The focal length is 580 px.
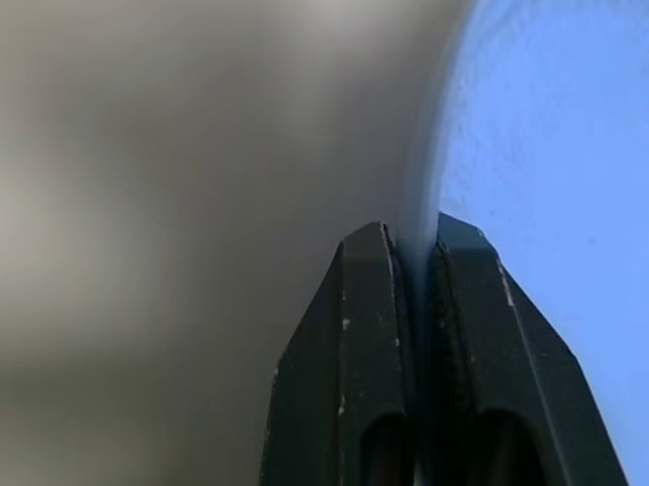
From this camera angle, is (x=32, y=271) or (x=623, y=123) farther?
(x=623, y=123)

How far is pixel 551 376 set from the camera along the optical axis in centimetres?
6.4

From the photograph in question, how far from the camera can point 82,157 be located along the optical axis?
0.106m

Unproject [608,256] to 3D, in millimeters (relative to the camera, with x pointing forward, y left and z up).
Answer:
(143, -71, -3)

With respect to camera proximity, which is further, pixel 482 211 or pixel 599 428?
pixel 482 211

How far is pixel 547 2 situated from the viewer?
13.1cm

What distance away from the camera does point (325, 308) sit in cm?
7.1

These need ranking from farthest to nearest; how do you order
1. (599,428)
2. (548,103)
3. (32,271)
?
(548,103) > (32,271) > (599,428)

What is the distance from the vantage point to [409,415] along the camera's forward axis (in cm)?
6.2

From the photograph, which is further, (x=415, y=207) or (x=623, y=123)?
(x=623, y=123)

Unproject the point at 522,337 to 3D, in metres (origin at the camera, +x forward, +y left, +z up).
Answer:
(0.066, -0.023, -0.011)

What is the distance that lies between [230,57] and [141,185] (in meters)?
0.037

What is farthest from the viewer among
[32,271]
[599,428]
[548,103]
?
[548,103]

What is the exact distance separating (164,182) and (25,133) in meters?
0.025

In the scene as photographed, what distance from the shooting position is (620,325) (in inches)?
5.68

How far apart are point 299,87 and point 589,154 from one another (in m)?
0.074

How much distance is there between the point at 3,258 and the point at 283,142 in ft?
0.194

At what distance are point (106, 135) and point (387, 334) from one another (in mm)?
71

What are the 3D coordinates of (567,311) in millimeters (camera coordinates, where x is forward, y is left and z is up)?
(132, -56, -16)

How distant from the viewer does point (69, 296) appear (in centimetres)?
10.0

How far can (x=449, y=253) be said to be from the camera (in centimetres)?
7.5

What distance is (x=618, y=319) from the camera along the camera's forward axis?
144 millimetres
